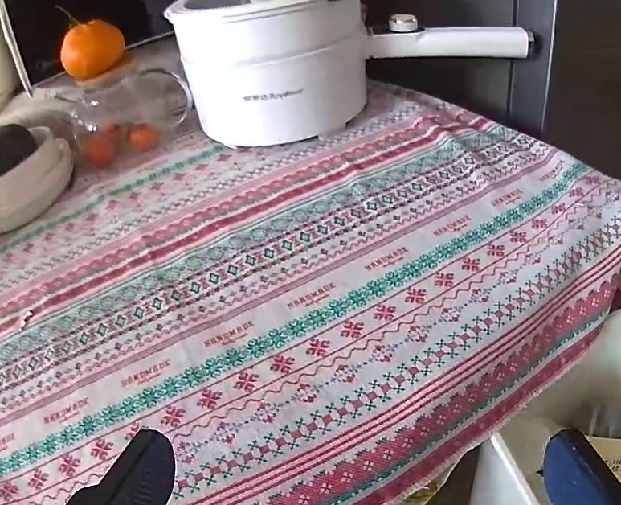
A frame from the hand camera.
- Which is nearer to the camera, would you say: the surface at (564, 289) or the surface at (9, 146)?
= surface at (564, 289)
- between the surface at (410, 48) and the surface at (19, 371) which is further from camera
= surface at (410, 48)
- Give me the depth of the surface at (491, 155). Answer in cm. Roughly is fine. Leave out the unit.
= 49
